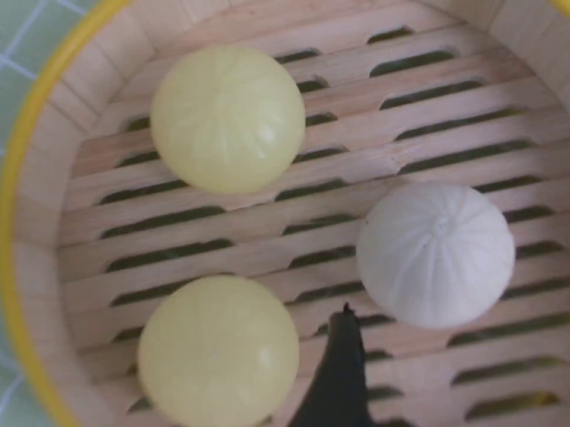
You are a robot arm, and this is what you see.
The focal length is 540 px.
Am I right that the white bun seen at 435,254 is wider than 2 cm? Reply YES or NO.
Answer:
YES
Of the slats seen at 304,207 and the white bun seen at 435,254, which is a longer way from the camera? Reply in plain English.
Answer:
As for the slats seen at 304,207 and the white bun seen at 435,254, the farther away is the slats.
Could you tell me how far apart the white bun seen at 435,254 and the slats seen at 304,207 really are (centimeters)? Reply in plain English.
Answer:
The vector from the white bun seen at 435,254 to the slats seen at 304,207 has a length of 6.3 cm.
